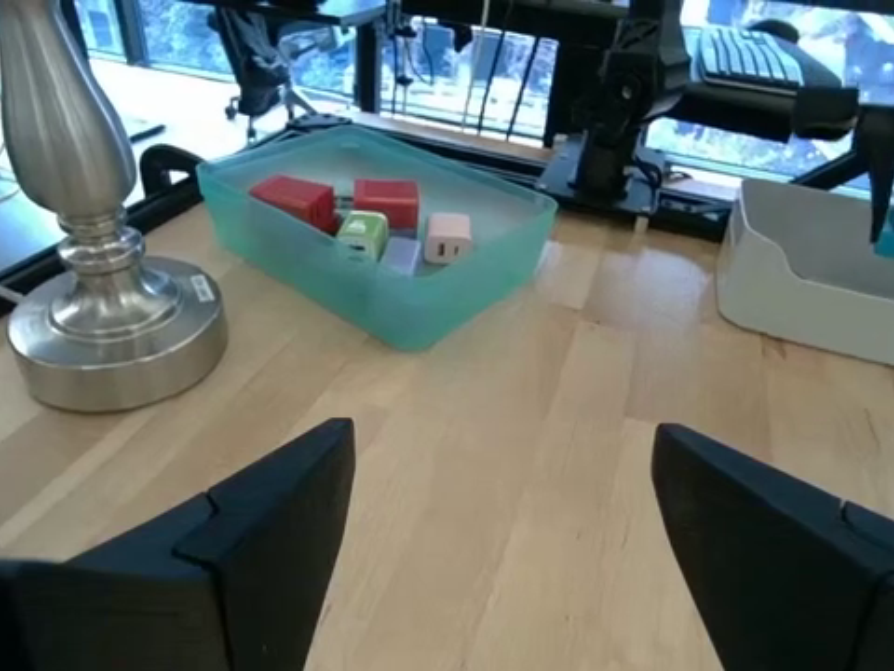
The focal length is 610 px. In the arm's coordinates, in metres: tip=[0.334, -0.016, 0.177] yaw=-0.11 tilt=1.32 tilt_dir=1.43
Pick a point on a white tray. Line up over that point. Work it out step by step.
White tray: at (850, 301)
Spot straight below the gripper: below the image
Gap right in the image ≈ 0.306 m
Gap up in the image ≈ 0.303 m
Image right, in the arm's axes = (cos(yaw), sin(yaw)) = (cos(-0.11), sin(-0.11)) = (0.994, -0.110)
Image up, in the arm's axes = (-sin(yaw), cos(yaw)) = (0.110, 0.994)
Move = gap right × image right + gap up × image up = 0.306 × (0.994, -0.110) + 0.303 × (0.110, 0.994) = (0.337, 0.268) m
Goal = tip + move = (0.334, -0.016) + (0.337, 0.268) = (0.671, 0.252) m
Distance to move = √(0.337² + 0.268²) = 0.431 m
Already lined up (within 0.02 m)? 0.431 ≥ 0.02, so no
